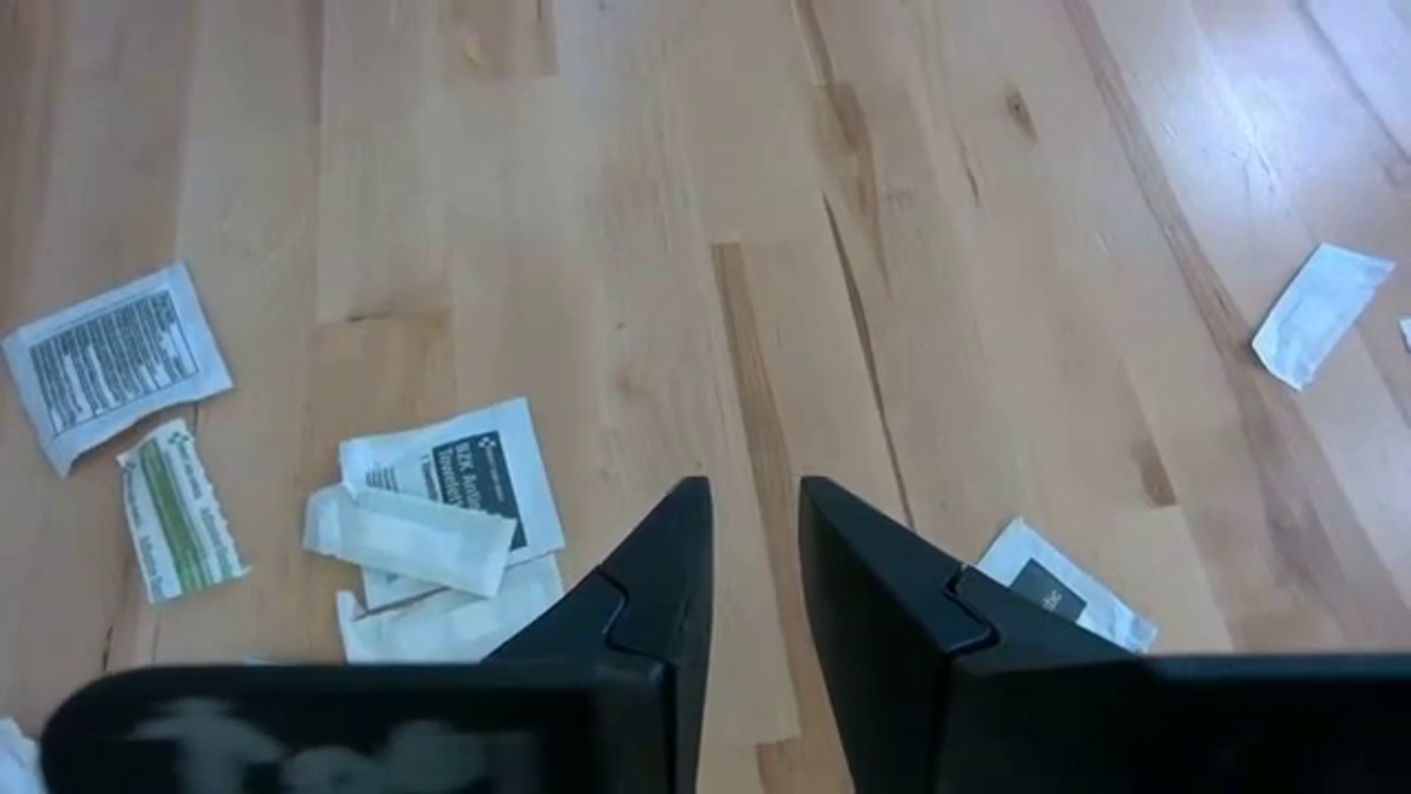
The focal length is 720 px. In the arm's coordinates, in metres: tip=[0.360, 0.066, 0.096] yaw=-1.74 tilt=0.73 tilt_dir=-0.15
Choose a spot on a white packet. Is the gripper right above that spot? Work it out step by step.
White packet: pixel (115, 360)
Going straight down, the gripper lands at: (744, 591)
Gap right in the image ≈ -0.192 m
Gap up in the image ≈ 0.065 m
Image right, in the arm's axes = (cos(yaw), sin(yaw)) = (cos(-1.74), sin(-1.74)) = (-0.168, -0.986)
Image up, in the arm's axes = (-sin(yaw), cos(yaw)) = (0.986, -0.168)
Move = gap right × image right + gap up × image up = -0.192 × (-0.168, -0.986) + 0.065 × (0.986, -0.168) = (0.096, 0.178) m
Target = tip + move = (0.360, 0.066) + (0.096, 0.178) = (0.456, 0.244) m
Length of the move = √(0.096² + 0.178²) = 0.202 m
Lined up (within 0.02 m)? 0.202 ≥ 0.02, so no
